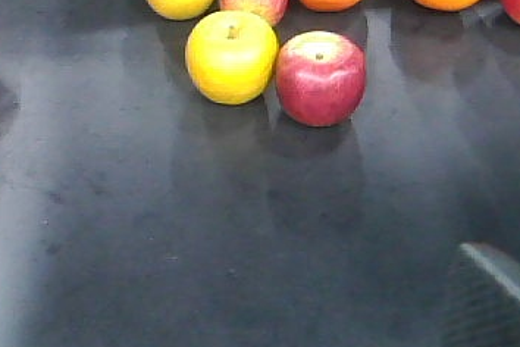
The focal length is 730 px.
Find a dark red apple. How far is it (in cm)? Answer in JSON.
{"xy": [319, 65], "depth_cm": 59.2}
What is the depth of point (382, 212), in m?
0.564
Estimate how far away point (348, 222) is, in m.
0.557
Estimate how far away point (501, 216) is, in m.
0.561
